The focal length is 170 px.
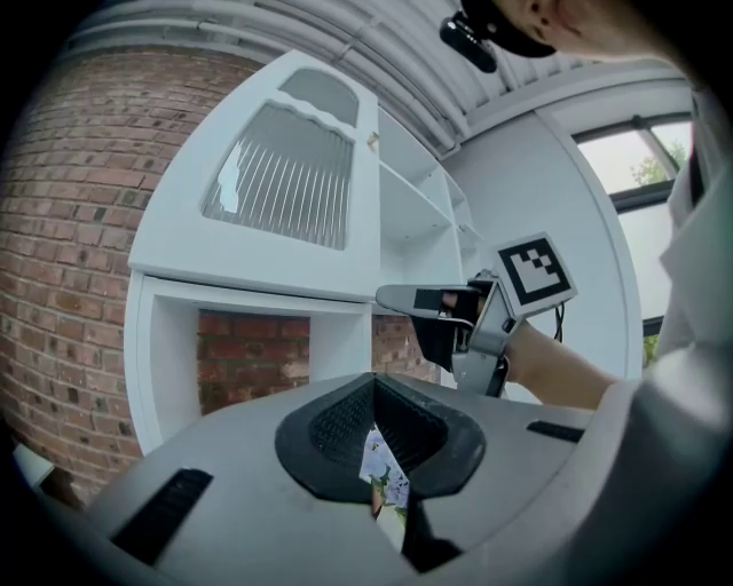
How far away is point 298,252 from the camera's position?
0.184 metres

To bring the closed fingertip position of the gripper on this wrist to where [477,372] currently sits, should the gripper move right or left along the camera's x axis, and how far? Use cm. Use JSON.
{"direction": "right", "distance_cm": 9.0}

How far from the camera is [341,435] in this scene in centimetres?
7.1

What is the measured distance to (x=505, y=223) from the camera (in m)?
0.892

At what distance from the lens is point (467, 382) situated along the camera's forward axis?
0.453ft

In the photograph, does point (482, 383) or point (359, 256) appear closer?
point (482, 383)

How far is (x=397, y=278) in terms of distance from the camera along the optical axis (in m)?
0.681

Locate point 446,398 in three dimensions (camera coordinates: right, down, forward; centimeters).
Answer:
(3.7, 5.2, 7.1)

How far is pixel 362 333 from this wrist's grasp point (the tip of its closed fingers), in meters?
0.143

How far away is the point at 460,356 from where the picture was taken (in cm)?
14.9

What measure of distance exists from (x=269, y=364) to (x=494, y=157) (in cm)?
179.0

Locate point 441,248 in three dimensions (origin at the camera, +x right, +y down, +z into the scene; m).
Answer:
(0.262, -0.151, 0.594)

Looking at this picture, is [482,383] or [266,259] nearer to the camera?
[482,383]

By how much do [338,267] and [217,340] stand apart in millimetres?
382

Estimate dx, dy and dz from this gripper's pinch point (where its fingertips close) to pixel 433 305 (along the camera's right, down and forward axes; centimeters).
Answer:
(5.5, -3.9, 5.3)

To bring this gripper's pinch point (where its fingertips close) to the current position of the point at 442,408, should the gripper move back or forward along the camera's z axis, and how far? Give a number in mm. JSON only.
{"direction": "back", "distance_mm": 47}

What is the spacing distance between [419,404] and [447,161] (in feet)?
5.973

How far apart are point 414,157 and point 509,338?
763 millimetres

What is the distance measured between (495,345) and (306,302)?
199 millimetres

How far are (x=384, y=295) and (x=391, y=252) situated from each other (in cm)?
51.0

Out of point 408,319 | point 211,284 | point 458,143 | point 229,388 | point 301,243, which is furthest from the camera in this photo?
point 458,143

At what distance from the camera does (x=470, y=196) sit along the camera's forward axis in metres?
1.091

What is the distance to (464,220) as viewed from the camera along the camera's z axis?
2.658ft

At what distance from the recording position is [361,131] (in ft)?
0.934

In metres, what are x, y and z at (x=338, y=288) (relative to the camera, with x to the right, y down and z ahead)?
(-0.038, -0.002, 0.210)

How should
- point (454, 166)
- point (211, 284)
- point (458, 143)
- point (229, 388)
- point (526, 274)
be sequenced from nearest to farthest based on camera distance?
point (526, 274) < point (211, 284) < point (229, 388) < point (458, 143) < point (454, 166)

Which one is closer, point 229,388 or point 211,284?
point 211,284
